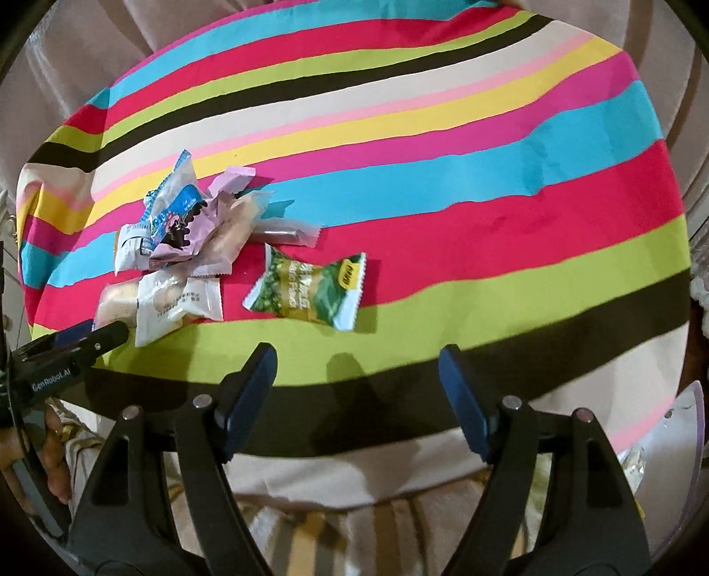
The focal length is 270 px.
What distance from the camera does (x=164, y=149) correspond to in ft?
0.934

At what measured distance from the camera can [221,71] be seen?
30.0 centimetres

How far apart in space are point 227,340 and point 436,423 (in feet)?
0.450

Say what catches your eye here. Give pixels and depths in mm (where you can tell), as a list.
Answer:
- pale tray [691, 426]
- green packet [310, 287]: 152 mm

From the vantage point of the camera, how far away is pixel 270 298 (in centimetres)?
15.2

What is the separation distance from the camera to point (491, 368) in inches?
5.37

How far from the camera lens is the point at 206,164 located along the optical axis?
0.875 ft

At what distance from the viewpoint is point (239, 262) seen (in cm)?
18.9

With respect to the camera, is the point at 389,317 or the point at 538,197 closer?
the point at 389,317

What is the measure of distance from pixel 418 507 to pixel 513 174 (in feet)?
0.809

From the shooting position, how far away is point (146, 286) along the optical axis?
0.565ft

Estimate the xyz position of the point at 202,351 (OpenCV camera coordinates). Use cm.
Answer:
(-10.6, 5.1, 15.8)

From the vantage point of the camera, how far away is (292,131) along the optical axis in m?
0.271

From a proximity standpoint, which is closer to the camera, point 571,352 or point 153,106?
point 571,352

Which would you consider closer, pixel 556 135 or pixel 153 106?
pixel 556 135

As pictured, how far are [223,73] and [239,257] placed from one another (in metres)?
0.346

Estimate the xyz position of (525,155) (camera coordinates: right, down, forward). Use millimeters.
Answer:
(149, -108, 194)

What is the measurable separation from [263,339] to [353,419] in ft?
0.240
